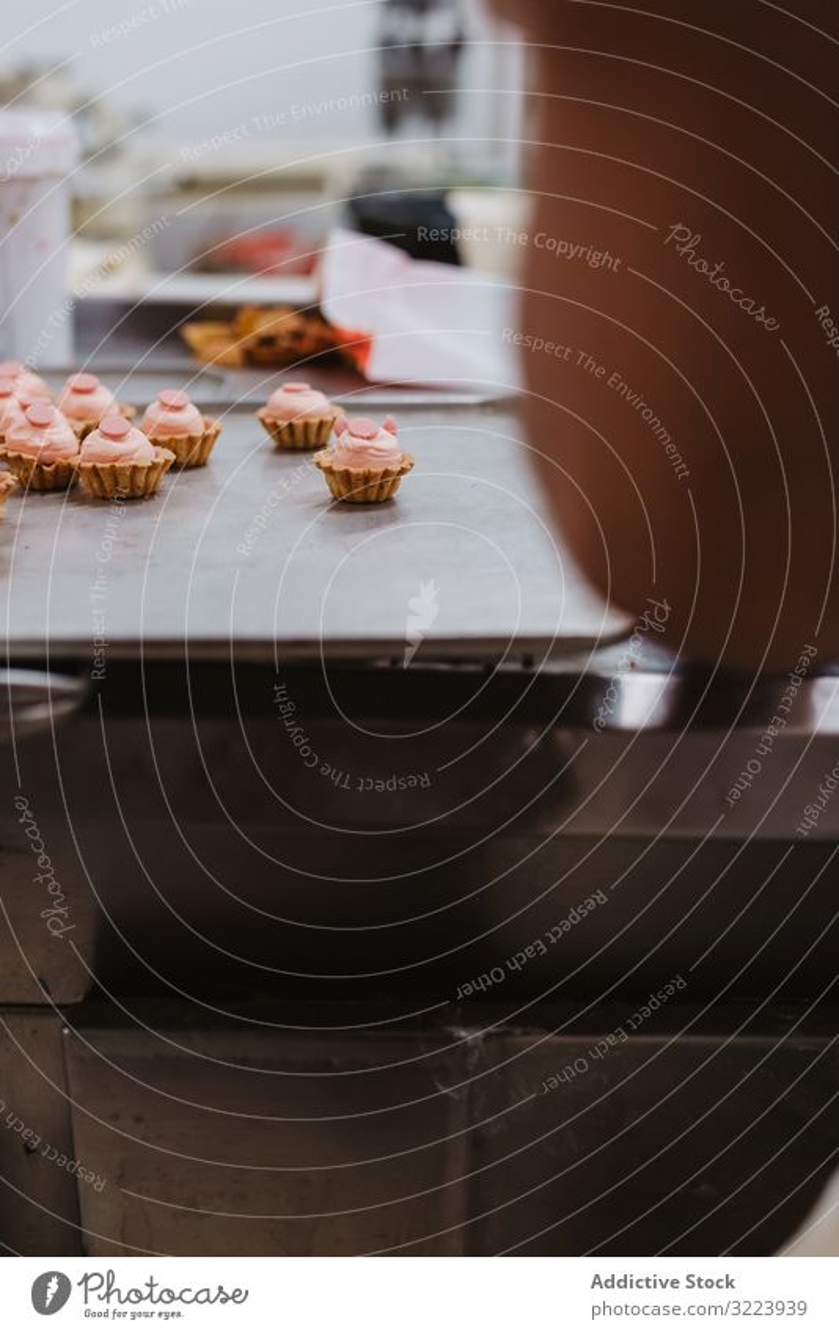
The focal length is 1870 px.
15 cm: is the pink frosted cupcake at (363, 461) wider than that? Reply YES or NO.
NO
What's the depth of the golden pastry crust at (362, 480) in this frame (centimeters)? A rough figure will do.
154 cm
